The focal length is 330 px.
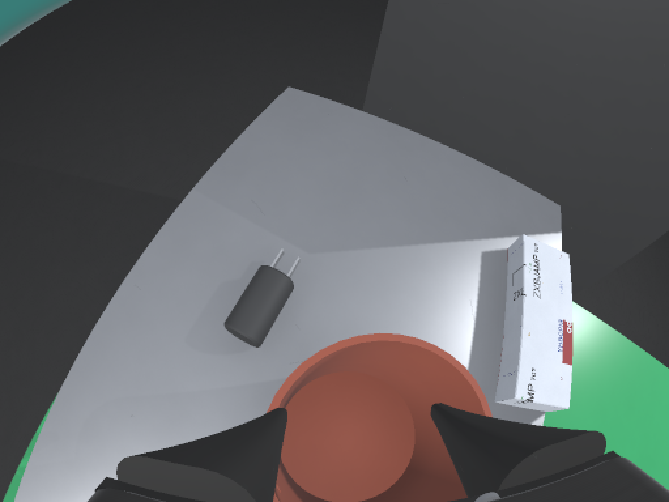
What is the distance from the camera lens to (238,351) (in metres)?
0.20

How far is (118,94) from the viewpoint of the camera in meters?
1.29

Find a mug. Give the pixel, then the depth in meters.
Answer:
[371,422], 0.184 meters

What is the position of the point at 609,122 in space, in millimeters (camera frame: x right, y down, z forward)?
(410, -192, 344)

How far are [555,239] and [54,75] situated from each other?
2.61m

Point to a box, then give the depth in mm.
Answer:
[537, 328], 204 mm

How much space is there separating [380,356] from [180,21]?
2540 millimetres

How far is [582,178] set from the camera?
441 mm

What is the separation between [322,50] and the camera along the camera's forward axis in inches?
63.83

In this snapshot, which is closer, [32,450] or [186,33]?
[32,450]

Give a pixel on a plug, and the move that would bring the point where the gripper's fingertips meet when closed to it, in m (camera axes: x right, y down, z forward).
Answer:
(260,303), offset (-0.052, -0.018, 0.099)

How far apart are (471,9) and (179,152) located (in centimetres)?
111.7

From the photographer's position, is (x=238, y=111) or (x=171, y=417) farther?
(x=238, y=111)

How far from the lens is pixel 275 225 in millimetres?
248

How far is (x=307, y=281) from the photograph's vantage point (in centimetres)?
23.0

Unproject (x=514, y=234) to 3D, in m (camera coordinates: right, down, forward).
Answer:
(0.167, -0.015, 0.276)

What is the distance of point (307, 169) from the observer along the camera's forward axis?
28.0 centimetres

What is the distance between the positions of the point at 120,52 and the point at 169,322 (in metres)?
2.21

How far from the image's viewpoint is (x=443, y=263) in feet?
0.82
